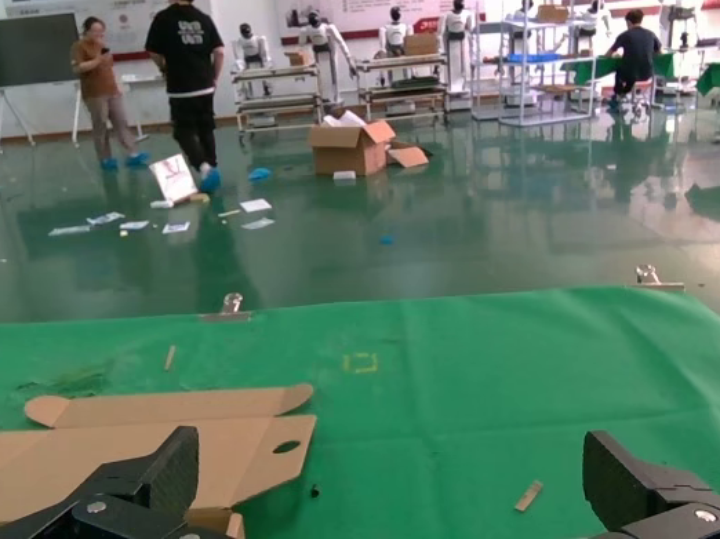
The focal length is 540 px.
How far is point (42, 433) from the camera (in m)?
0.532
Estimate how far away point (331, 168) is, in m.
4.452
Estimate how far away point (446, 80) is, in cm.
717.7
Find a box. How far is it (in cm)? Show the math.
Pixel: (342, 149)
Opposite edges: (313, 152), (386, 147)
Apparent size = sqrt((386 - 313)^2 + (152 - 147)^2) = 73 px
True size ≈ 60.7 cm
Distance from the camera = focal length * true size / apparent size = 540 * 60.7 / 73 = 449.0 cm
